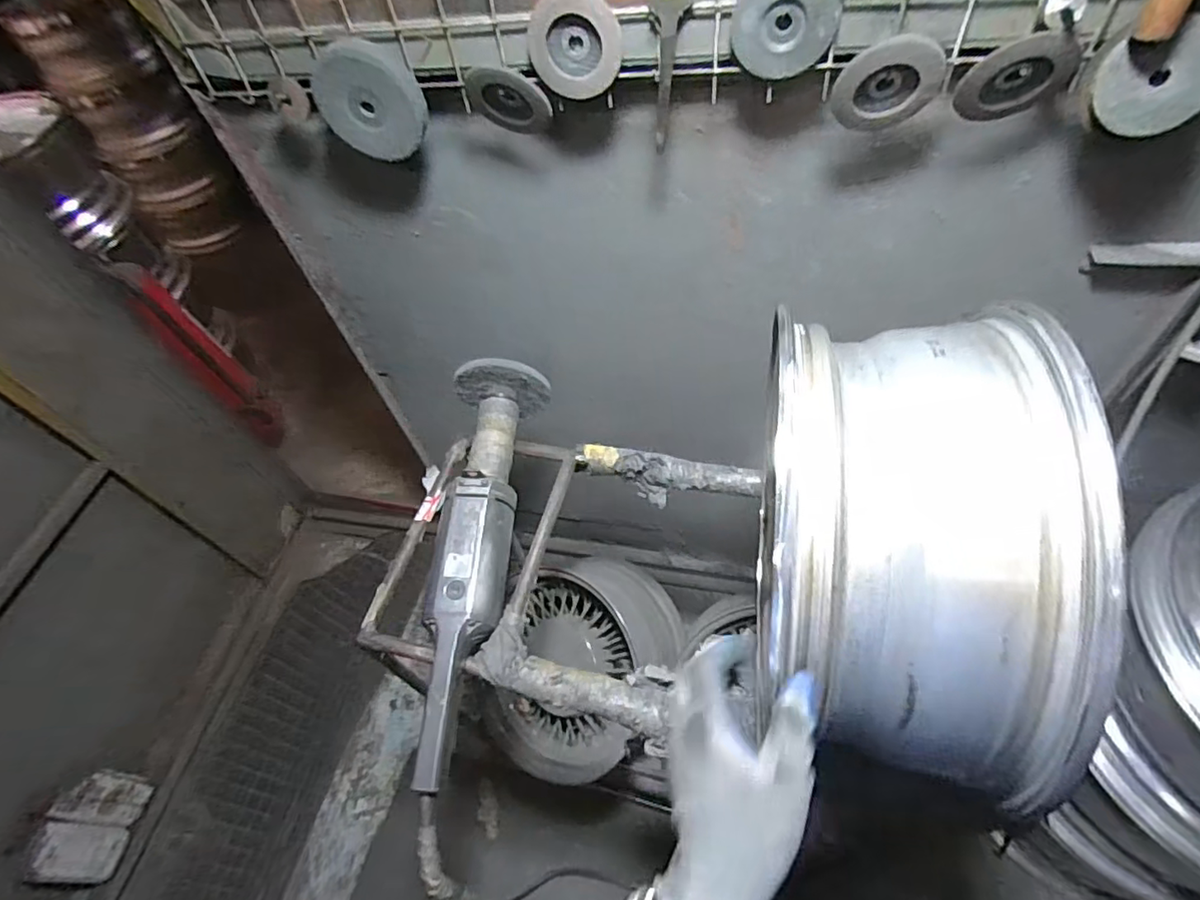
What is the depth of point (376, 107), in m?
0.650
